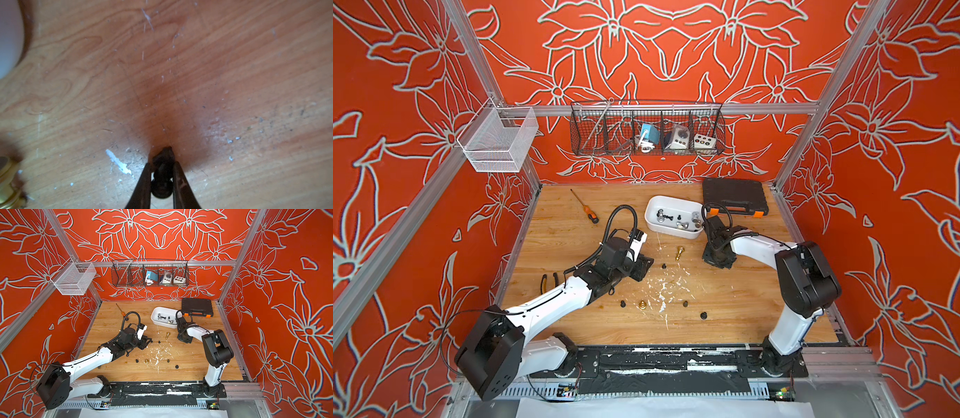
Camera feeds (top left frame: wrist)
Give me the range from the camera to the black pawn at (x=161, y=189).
around 86 mm
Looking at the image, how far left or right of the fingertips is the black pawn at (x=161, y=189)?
2 mm left
